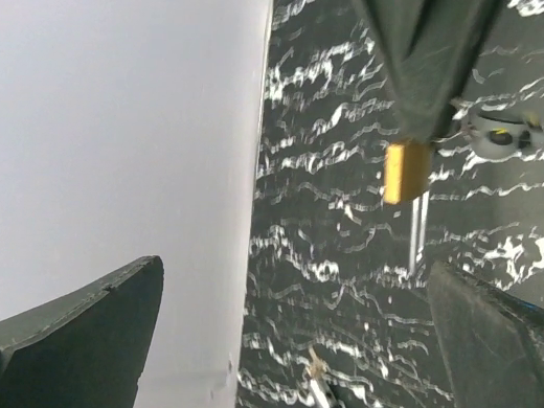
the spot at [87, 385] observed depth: 100 mm
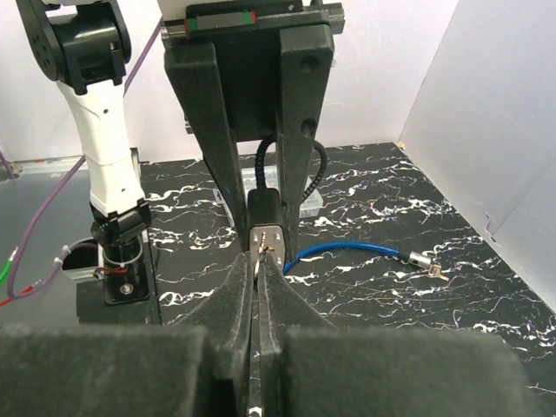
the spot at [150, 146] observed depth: 886 mm
